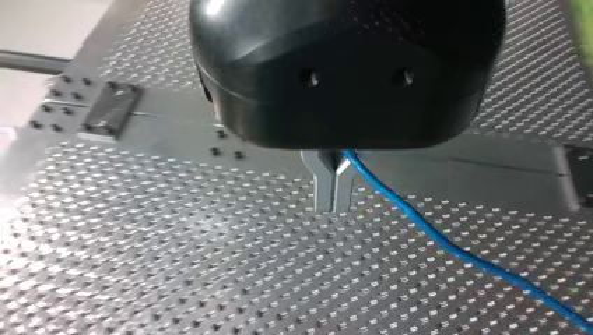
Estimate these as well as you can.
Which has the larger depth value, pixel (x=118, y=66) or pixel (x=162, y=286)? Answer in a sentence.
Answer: That's pixel (x=118, y=66).
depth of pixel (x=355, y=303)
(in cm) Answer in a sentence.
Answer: The depth is 43.5cm.
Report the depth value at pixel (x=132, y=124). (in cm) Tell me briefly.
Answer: 56.4cm or so.
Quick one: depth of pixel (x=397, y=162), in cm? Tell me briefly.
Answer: Close to 54.4cm.
